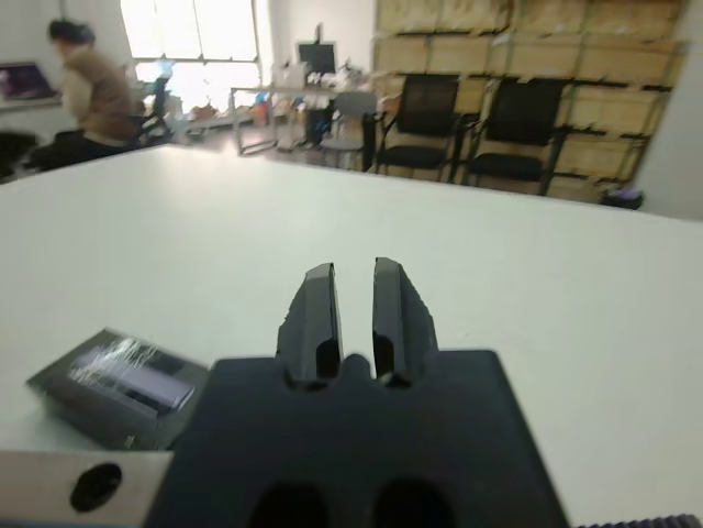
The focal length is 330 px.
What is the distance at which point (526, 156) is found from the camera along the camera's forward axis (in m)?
2.104

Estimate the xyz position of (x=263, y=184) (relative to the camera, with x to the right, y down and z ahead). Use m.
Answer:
(-0.177, -0.173, 0.576)

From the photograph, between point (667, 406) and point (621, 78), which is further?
point (621, 78)

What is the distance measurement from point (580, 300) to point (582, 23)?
2.331 meters

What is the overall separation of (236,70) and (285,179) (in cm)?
400.8

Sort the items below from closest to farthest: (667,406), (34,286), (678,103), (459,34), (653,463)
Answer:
(653,463)
(667,406)
(34,286)
(678,103)
(459,34)

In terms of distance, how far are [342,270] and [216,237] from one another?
173 millimetres

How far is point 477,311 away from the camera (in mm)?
289

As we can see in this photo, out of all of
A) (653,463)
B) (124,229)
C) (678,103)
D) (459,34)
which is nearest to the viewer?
(653,463)

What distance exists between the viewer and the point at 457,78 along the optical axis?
210.1cm

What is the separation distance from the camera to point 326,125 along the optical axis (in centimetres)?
322.3

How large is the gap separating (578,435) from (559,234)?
30.8 cm

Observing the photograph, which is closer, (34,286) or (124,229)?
(34,286)

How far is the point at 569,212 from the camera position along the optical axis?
19.34 inches

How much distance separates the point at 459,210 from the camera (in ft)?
1.613

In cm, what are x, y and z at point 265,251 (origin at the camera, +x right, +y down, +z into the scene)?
(-11.2, -3.5, 37.3)

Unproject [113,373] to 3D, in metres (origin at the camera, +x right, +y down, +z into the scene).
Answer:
(-0.150, 0.055, 0.195)

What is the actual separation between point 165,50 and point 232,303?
4.073 meters

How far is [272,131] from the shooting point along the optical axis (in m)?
3.687

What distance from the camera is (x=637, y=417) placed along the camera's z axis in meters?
0.204

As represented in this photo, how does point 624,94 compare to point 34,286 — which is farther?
point 624,94

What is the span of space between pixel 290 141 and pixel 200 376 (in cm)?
379.2

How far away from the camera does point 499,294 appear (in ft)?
1.029
